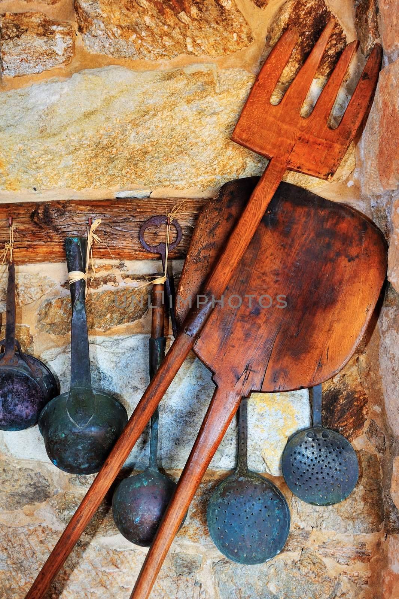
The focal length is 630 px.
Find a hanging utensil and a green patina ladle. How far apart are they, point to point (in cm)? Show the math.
Hanging utensil: pixel (151, 483), depth ≈ 98.7 cm
Green patina ladle: pixel (84, 404), depth ≈ 99.8 cm
Difference in the image plane ≈ 16.2 cm
Depth difference = 99.8 − 98.7 = 1.1 cm
Straight-line distance = √(difference in the image plane² + depth difference²) = √(16.2² + 1.1²) = 16.2 cm
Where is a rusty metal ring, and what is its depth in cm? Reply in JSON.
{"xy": [158, 224], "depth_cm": 102.4}
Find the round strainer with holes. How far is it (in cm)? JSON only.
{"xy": [247, 511], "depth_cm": 98.0}
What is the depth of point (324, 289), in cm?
97.0
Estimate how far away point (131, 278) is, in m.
1.061
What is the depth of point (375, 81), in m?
0.988
